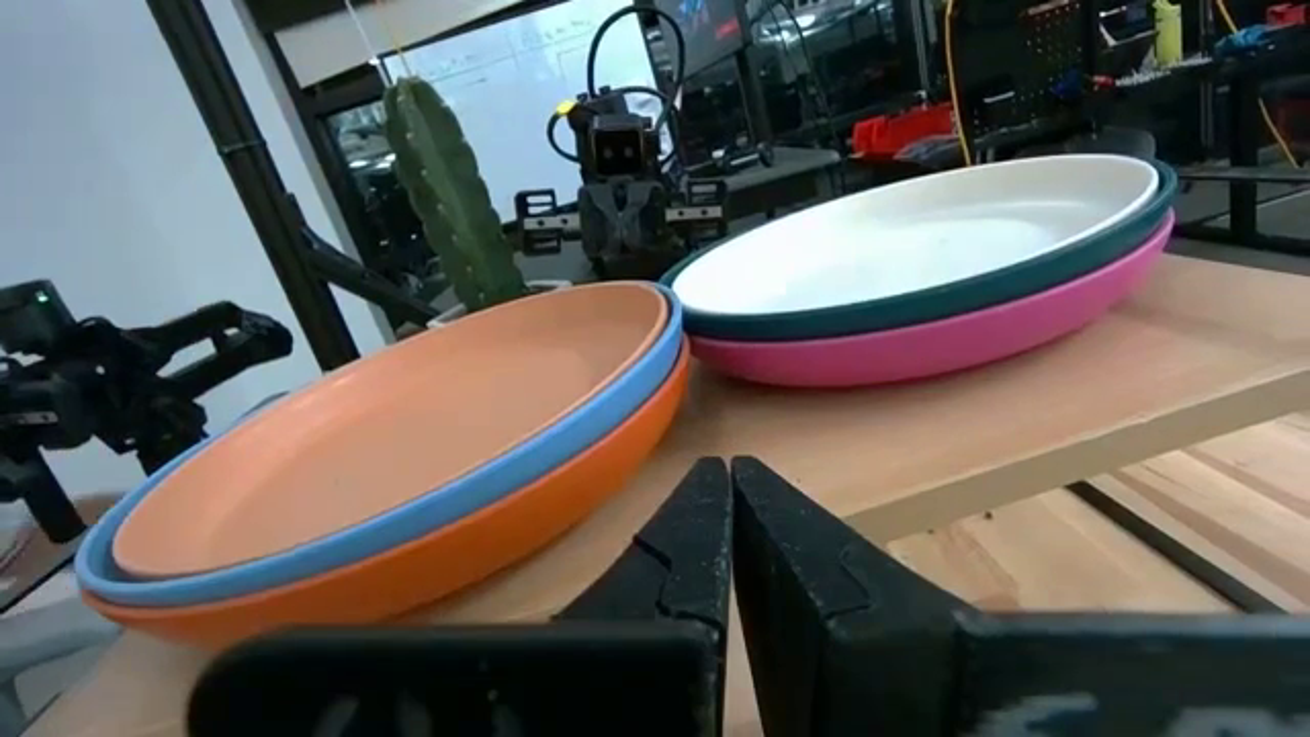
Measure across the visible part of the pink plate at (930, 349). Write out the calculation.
Actual size ≈ 13.2 cm
Edge pixels: (740, 377), (1149, 269)
Size in the image = sqrt((1149 - 740)^2 + (377 - 269)^2) = 423 px
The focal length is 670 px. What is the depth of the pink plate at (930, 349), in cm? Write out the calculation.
Distance = focal length * actual size / size in the image = 670 * 13.2 / 423 = 20.9 cm
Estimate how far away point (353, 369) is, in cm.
31.2
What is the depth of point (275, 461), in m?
0.270
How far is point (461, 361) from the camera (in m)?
0.317
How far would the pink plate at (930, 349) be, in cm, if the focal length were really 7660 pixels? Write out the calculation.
Distance = focal length * actual size / size in the image = 7660 * 13.2 / 423 = 239.0 cm
